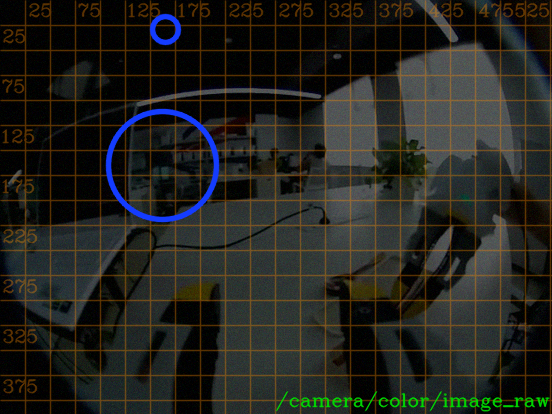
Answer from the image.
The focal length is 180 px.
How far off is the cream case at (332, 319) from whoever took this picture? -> 20.1 cm
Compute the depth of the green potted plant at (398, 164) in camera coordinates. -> 84.5 cm
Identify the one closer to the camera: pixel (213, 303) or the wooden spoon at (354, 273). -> pixel (213, 303)
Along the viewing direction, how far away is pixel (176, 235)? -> 51.8 cm
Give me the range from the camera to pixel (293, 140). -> 553.3 cm
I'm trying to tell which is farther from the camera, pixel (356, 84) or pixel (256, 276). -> pixel (356, 84)
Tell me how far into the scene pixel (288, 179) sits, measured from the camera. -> 370.9 cm
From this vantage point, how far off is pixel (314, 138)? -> 476.5 cm
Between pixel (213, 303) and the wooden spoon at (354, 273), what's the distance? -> 28.1 cm
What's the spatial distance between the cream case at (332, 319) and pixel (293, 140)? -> 578.0 cm
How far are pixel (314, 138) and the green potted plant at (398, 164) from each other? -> 424.7 cm
